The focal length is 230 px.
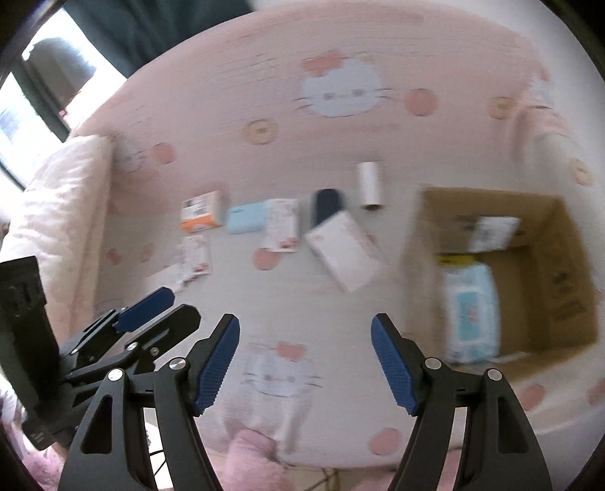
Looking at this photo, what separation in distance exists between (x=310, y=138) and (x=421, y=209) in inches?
12.40

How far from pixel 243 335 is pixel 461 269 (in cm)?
40.9

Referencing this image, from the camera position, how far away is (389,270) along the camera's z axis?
1.377 ft

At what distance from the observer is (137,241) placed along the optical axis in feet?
1.968

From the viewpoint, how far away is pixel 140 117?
389 millimetres

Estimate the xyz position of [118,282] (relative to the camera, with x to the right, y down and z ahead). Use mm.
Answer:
(-580, 86, 549)

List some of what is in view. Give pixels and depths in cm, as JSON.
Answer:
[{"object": "blue wipes pack", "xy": [473, 310], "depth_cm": 28.3}, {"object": "dark oval case", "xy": [327, 202], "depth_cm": 47.4}, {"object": "white-and-red packet", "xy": [282, 223], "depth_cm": 47.0}, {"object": "white roll", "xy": [371, 185], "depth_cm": 45.2}, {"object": "large white box", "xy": [346, 251], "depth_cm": 43.0}, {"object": "orange box", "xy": [200, 212], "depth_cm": 51.7}]

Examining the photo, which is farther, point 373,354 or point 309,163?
point 309,163

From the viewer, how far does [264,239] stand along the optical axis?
0.507 metres

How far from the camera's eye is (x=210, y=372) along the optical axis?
2.98 inches

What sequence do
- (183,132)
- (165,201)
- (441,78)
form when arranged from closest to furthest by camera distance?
(441,78) < (183,132) < (165,201)

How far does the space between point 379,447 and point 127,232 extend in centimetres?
88.0

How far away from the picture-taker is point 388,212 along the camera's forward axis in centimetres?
46.6

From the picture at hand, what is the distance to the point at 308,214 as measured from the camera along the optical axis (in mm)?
508

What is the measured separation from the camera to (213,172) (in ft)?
1.739

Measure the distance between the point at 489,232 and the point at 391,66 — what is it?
1.161ft

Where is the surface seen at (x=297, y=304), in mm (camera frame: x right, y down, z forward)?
(-14, 93, 430)

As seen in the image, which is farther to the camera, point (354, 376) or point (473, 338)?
point (354, 376)
